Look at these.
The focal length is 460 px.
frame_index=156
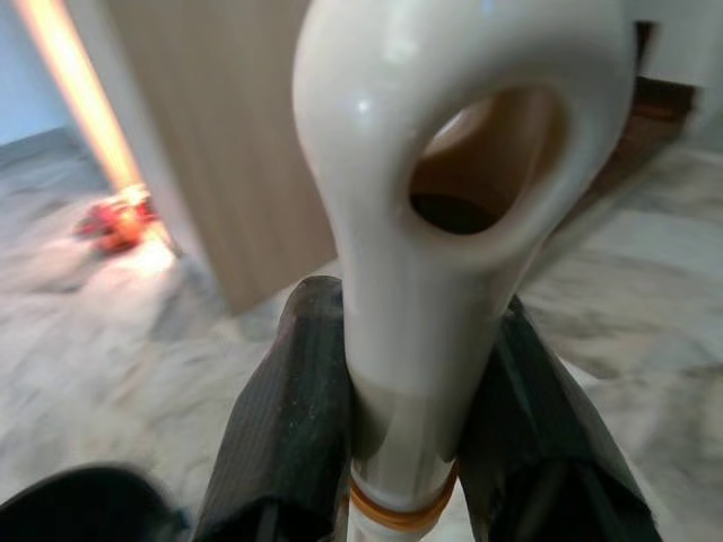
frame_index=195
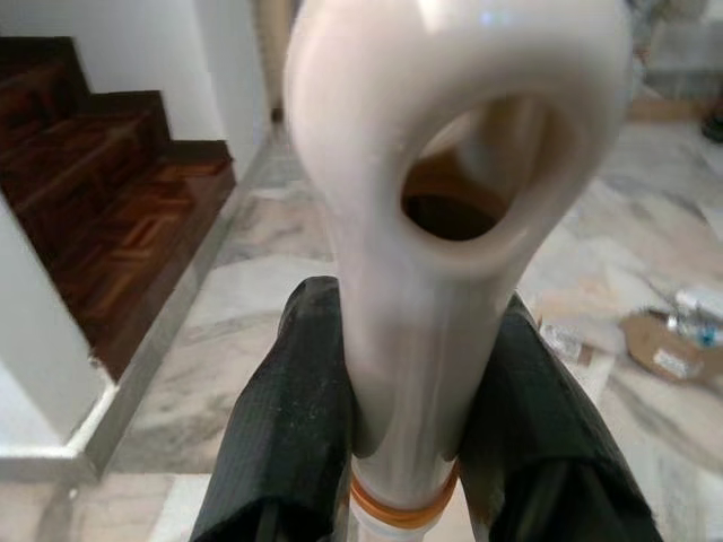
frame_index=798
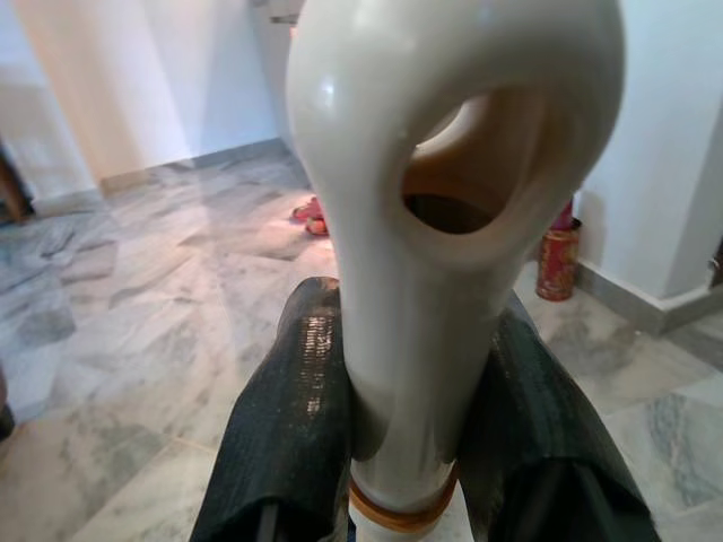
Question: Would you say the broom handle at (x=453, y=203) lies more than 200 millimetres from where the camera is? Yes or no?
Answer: No.

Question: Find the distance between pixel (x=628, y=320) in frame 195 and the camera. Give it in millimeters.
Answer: 1099

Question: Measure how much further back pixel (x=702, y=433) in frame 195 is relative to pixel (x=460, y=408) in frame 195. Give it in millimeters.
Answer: 814

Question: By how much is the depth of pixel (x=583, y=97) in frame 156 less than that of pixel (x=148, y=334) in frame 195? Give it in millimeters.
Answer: 975

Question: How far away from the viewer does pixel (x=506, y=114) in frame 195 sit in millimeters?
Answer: 56

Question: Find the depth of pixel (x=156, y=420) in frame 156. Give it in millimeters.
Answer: 961

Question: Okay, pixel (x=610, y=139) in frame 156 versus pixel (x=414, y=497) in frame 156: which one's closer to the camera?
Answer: pixel (x=610, y=139) in frame 156

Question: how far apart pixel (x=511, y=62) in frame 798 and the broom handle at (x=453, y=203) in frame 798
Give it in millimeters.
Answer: 19

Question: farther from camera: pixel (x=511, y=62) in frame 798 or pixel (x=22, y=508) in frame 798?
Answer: pixel (x=22, y=508) in frame 798

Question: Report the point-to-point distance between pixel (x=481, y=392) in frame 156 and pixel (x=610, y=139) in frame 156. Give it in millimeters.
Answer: 41

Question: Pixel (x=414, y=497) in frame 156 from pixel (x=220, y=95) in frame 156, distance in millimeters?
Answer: 955

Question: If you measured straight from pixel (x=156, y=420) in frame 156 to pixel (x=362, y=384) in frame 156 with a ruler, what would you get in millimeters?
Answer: 1041

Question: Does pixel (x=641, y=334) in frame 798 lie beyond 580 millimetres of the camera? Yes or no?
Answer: Yes.

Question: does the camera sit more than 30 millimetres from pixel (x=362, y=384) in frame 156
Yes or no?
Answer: Yes.

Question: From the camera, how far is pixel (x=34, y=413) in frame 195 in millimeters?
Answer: 761

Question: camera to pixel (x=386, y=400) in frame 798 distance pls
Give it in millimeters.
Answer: 65

